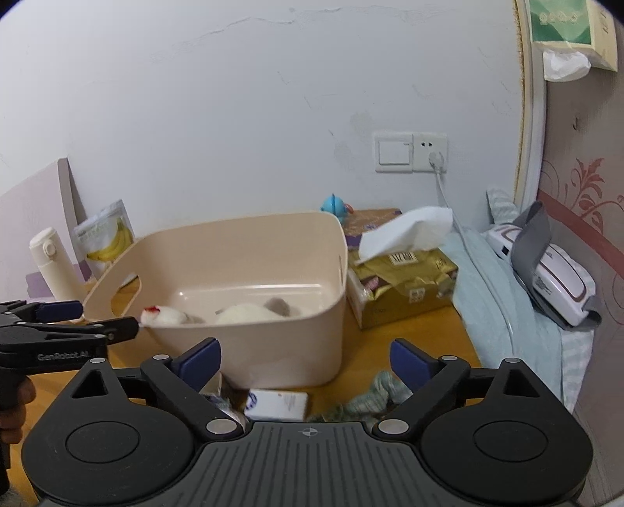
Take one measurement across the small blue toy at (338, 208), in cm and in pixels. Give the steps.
True size ≈ 5.3 cm
Edges: (325, 200), (347, 215)
Apparent size = sqrt((347 - 325)^2 + (215 - 200)^2) = 27 px
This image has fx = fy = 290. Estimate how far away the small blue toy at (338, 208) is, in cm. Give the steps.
Depth = focal length * true size / apparent size = 290 * 5.3 / 27 = 56.9 cm
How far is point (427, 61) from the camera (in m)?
0.443
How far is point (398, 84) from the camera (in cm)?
48.0
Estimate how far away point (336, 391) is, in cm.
28.5
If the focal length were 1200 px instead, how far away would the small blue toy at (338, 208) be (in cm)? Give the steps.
Depth = focal length * true size / apparent size = 1200 * 5.3 / 27 = 235.6 cm
